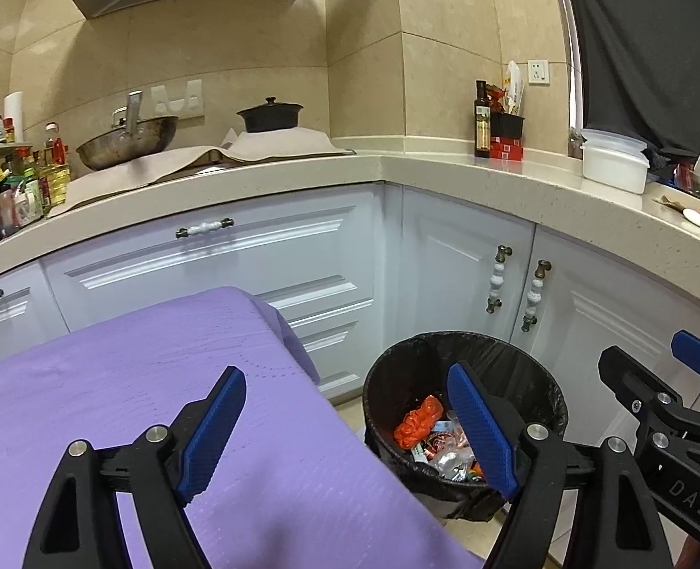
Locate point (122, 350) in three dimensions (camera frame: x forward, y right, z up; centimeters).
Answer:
(31.7, -29.8, -8.5)

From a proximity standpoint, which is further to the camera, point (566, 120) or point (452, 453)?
point (566, 120)

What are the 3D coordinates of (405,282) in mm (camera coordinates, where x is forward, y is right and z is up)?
(748, 136, 4)

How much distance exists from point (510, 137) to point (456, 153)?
0.655 ft

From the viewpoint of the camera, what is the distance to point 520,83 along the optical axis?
72.6 cm

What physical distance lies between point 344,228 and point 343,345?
335 millimetres

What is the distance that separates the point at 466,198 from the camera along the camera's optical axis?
473 mm

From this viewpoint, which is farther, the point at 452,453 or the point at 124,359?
the point at 452,453

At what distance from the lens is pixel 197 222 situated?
1.780 feet

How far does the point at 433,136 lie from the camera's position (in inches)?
31.31

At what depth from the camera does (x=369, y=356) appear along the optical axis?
36.50 inches

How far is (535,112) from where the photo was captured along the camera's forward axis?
0.76m

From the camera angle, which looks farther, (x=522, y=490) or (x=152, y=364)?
(x=152, y=364)

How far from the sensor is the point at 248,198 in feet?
1.88

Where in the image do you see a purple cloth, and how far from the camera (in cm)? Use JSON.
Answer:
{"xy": [115, 405], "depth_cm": 23.7}

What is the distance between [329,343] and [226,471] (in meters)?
0.65

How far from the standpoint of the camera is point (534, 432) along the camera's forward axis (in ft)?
0.22

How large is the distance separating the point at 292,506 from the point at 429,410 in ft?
1.08
